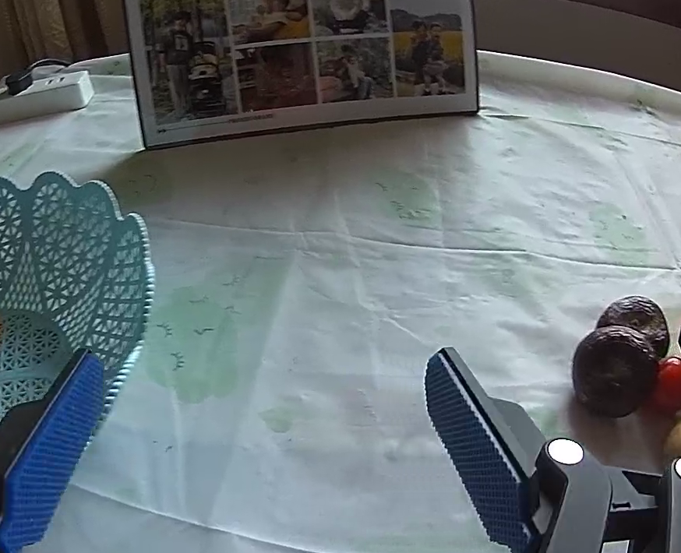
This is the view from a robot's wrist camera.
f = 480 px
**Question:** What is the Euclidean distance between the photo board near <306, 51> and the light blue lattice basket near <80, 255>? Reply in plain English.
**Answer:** Straight line: 237 mm.

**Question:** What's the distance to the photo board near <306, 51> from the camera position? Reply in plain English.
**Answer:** I'd estimate 348 mm.

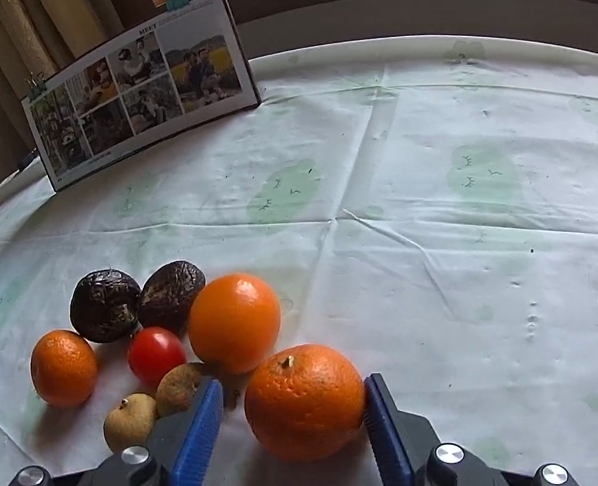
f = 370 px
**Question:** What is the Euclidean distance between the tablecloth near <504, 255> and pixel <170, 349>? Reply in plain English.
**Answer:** Straight line: 153 mm.

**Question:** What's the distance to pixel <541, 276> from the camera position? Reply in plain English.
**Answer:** I'd estimate 135 mm.

